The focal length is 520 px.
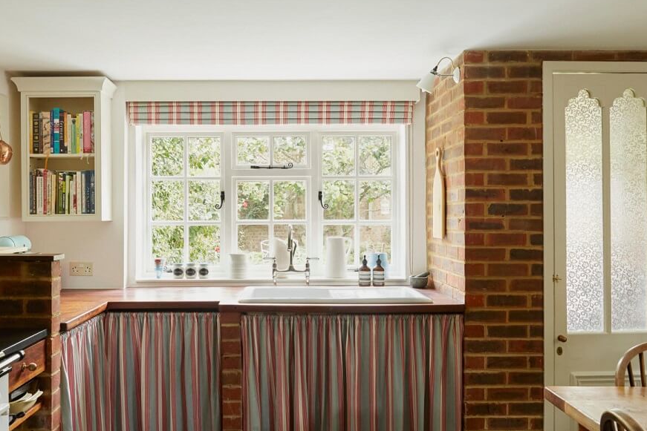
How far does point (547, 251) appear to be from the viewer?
9.25 feet

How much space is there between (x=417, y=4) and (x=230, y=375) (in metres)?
1.98

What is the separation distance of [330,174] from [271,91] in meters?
0.70

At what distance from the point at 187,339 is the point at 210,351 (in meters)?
0.14

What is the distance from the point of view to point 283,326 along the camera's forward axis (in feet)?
8.85

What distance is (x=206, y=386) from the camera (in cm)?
272

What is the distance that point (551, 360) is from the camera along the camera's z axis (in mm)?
2823

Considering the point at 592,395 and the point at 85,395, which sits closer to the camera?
the point at 592,395

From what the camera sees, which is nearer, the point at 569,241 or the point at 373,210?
the point at 569,241

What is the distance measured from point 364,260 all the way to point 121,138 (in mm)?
1777

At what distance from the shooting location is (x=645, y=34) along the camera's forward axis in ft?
8.75

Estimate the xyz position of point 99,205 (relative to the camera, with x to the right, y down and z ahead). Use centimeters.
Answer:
(-138, -6, 308)

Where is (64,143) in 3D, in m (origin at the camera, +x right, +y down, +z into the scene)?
(-1.60, -0.45, 3.07)

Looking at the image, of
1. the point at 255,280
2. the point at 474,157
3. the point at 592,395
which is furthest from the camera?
the point at 255,280

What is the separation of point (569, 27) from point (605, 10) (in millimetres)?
202

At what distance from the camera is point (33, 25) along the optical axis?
2283mm

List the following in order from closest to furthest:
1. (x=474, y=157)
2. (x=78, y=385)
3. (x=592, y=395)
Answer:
(x=592, y=395)
(x=78, y=385)
(x=474, y=157)

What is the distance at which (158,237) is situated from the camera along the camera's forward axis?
351 centimetres

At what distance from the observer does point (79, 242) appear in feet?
10.7

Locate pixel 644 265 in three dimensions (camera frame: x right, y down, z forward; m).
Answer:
(1.69, 0.26, 2.90)

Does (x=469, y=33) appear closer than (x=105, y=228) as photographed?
Yes

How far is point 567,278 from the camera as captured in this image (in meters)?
2.84

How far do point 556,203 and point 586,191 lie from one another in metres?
0.18
